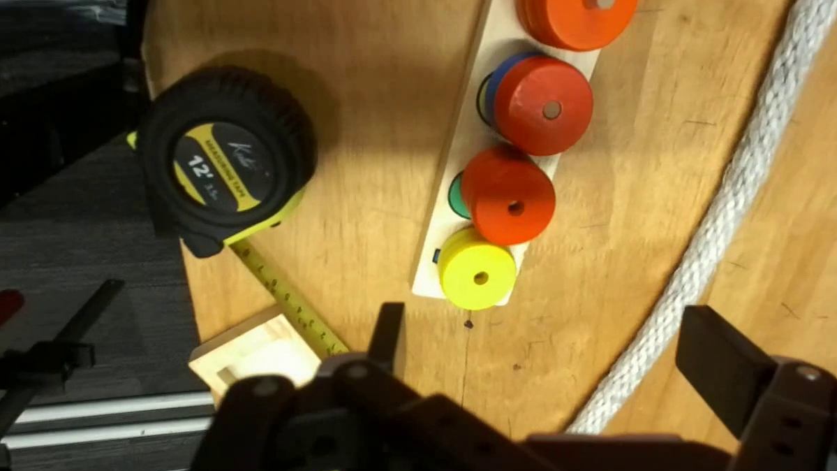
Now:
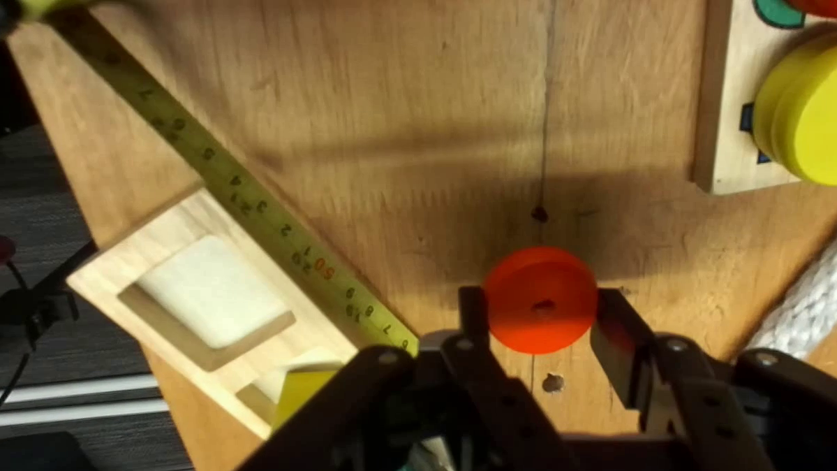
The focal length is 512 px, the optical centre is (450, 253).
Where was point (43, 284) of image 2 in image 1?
[63, 334]
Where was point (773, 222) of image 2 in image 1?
[600, 329]
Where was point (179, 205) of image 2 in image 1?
[266, 323]
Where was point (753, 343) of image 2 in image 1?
[593, 398]
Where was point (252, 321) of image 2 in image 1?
hidden
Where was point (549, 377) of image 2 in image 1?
hidden
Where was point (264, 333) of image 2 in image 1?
hidden
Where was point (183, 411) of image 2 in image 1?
hidden
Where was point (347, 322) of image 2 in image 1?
hidden
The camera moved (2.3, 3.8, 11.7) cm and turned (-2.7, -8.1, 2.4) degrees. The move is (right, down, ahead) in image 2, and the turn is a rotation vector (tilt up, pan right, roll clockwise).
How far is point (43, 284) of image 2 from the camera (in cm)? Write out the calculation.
In image 1: (63, 334)
Lens distortion: small
Corrected for the turn = (63, 334) rotated by (2.7, 8.1, -2.4) degrees = (171, 317)
Shift in x = 171 − 43 = 128 px
Pixels from centre = 171 − 450 = -279 px
Depth = (focal length × move right − pixels from centre × move ahead) ÷ shift = (512 × 2.3 − (-279) × 11.7) ÷ 128 = (1177.6 − (-3264.3)) ÷ 128 = 4441.9 ÷ 128 = 34.7 cm
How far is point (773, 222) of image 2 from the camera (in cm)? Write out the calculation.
In image 1: (600, 329)
Lens distortion: small
Corrected for the turn = (600, 329) rotated by (2.7, 8.1, -2.4) degrees = (684, 300)
Shift in x = 684 − 773 = -89 px
Pixels from centre = 684 − 450 = 234 px
Depth = (focal length × move right − pixels from centre × move ahead) ÷ shift = (512 × 2.3 − 234 × 11.7) ÷ (-89) = (1177.6 − 2737.8) ÷ (-89) = -1560.2 ÷ (-89) = 17.5 cm
